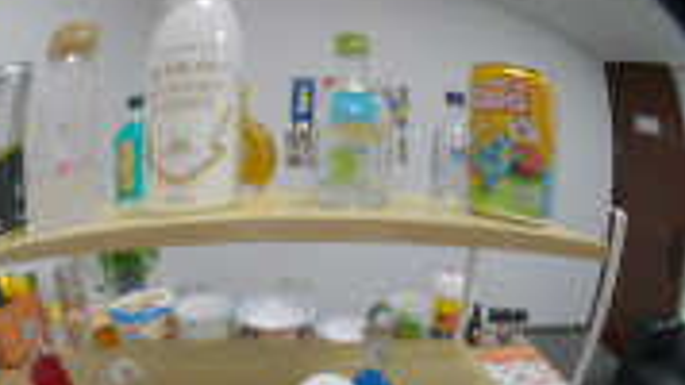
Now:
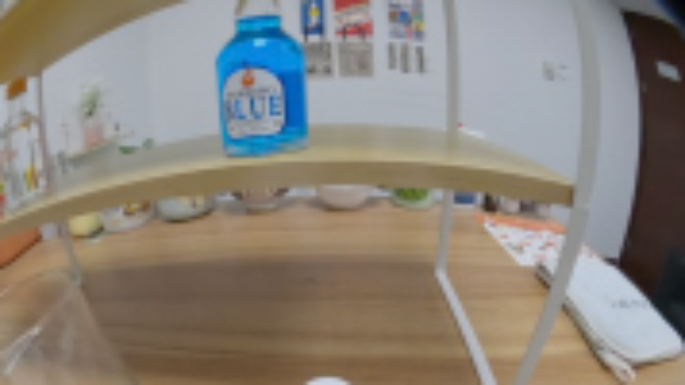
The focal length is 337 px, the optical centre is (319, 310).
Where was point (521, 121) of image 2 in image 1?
hidden
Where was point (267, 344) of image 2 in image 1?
out of view
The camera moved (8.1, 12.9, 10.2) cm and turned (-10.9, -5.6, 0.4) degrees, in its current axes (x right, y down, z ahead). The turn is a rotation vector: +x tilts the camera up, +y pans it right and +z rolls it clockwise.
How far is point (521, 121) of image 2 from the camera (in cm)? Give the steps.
Match in image 1: hidden, so can't triangulate
Estimated depth ≈ 151.9 cm
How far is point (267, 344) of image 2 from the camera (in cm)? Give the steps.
Match in image 1: out of view, so can't triangulate
Estimated depth ≈ 27.3 cm
